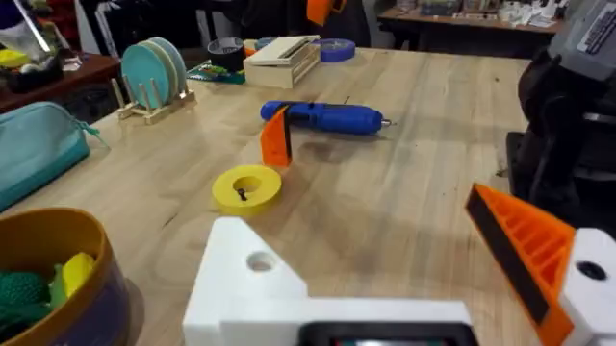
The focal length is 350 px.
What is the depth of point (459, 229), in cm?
38.7
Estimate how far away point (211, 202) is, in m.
0.449
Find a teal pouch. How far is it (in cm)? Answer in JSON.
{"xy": [43, 147], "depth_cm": 49.7}
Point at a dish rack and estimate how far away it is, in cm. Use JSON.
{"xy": [152, 114], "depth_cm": 63.9}
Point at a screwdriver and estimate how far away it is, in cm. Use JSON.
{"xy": [349, 119], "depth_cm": 54.6}
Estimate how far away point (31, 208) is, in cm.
45.9
